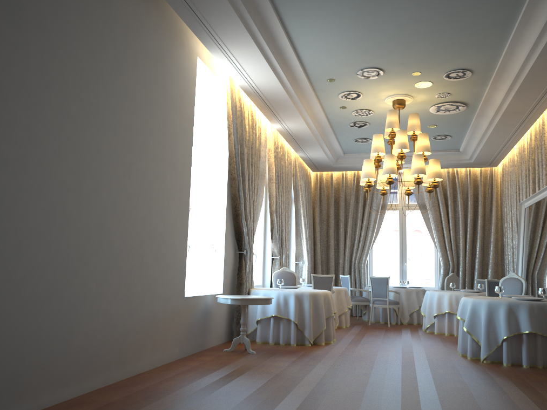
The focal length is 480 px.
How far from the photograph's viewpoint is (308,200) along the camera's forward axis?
13105mm

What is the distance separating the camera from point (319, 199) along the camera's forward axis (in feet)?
45.4

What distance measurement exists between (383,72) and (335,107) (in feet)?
5.93

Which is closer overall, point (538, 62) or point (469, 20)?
point (469, 20)

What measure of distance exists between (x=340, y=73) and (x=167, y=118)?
3244 mm

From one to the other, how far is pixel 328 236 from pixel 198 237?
6.45 m

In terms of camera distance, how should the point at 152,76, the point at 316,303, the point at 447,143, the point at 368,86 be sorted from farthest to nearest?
1. the point at 447,143
2. the point at 368,86
3. the point at 316,303
4. the point at 152,76

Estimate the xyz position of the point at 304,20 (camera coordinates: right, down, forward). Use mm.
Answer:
(401, -2362, 6135)

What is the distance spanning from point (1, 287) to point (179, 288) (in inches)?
110

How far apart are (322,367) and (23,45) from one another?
14.9 feet

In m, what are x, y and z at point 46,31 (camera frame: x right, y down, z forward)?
(-1.81, -1.39, 3.82)

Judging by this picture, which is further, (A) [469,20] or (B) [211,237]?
(B) [211,237]

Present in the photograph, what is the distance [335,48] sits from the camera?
6.87 meters

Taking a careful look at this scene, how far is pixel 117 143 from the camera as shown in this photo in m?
4.76

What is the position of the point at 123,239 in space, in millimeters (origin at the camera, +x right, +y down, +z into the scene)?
(-1515, 347, 4851)

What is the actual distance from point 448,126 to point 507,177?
2874mm

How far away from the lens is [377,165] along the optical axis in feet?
28.8

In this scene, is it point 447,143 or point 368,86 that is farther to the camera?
point 447,143

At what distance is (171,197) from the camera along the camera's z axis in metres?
5.86

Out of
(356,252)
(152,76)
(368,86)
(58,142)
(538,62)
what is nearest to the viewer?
(58,142)

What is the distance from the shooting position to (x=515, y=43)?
646cm

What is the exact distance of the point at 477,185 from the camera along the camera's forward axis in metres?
13.0

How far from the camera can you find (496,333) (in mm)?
6413
